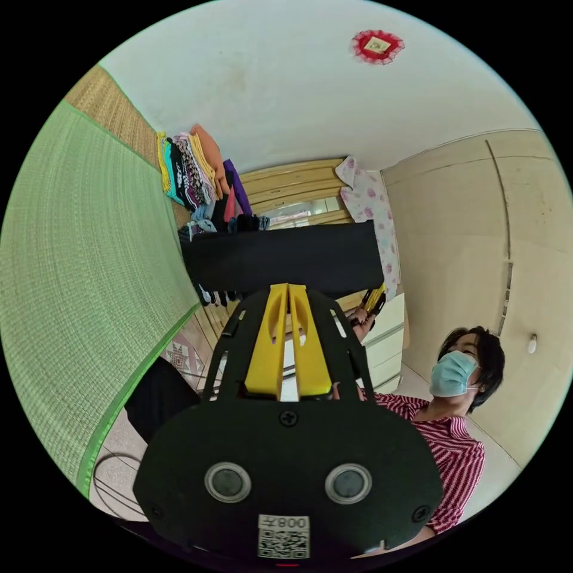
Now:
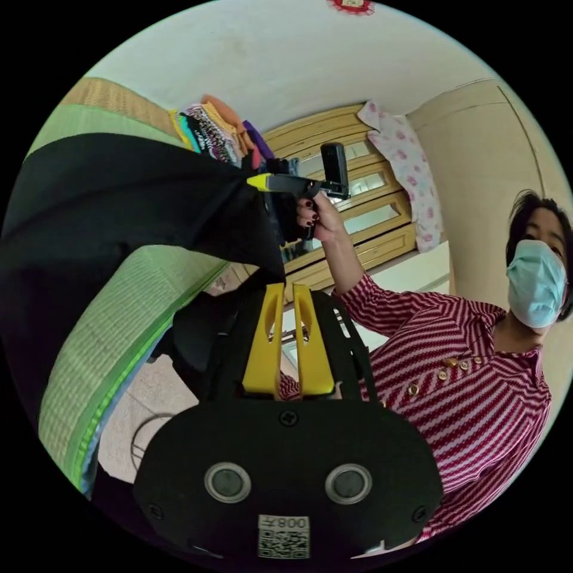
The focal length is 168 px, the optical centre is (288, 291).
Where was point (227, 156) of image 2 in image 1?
[202, 197]
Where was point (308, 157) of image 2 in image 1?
[281, 206]
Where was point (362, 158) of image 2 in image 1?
[330, 213]
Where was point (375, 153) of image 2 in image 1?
[343, 209]
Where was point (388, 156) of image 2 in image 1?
[354, 214]
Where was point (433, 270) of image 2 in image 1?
[388, 321]
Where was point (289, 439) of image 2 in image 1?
on the gripper
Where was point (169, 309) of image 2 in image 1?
[129, 378]
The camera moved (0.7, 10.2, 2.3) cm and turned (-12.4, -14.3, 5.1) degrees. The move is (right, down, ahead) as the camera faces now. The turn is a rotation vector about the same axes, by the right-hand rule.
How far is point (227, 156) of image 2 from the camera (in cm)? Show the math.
Same point in image 1: (202, 197)
Lens distortion: too large to triangulate
Depth ≈ 67.8 cm
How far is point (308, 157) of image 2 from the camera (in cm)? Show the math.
Same point in image 1: (281, 206)
Lens distortion: too large to triangulate
Depth ≈ 118.2 cm
